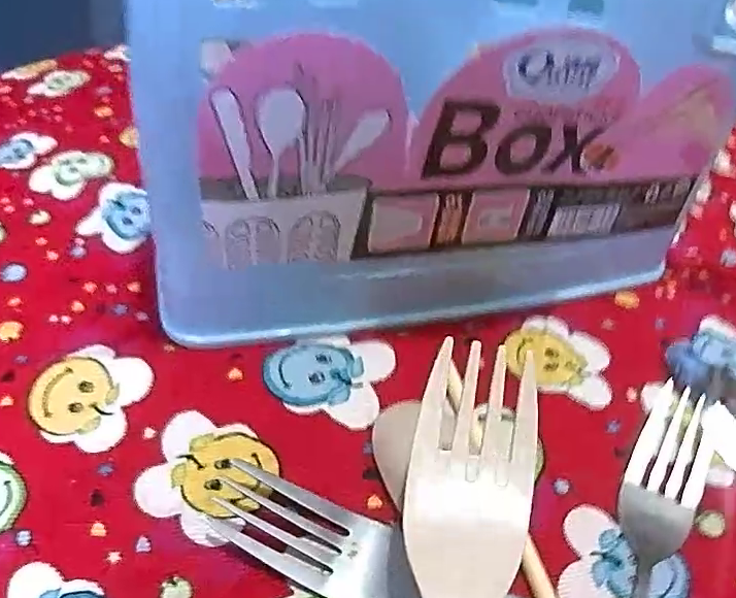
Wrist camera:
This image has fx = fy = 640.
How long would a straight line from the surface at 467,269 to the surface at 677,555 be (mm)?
106
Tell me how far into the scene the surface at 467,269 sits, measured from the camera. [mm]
198
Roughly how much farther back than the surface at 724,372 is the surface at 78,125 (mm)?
99
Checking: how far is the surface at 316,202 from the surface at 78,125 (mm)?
203
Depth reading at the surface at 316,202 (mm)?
167
